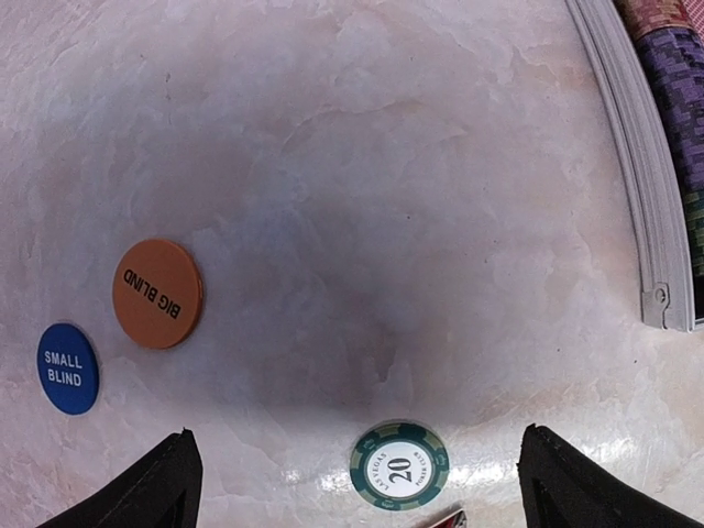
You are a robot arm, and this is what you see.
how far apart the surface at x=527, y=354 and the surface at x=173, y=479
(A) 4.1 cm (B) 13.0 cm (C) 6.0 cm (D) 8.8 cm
(B)
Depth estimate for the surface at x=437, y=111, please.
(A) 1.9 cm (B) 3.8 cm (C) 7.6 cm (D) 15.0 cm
(D)
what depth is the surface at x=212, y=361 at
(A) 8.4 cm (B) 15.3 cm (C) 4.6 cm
(B)
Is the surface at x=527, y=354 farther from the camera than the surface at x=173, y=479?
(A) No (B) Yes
(B)
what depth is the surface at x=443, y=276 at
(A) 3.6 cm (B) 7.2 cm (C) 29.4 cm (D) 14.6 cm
(D)
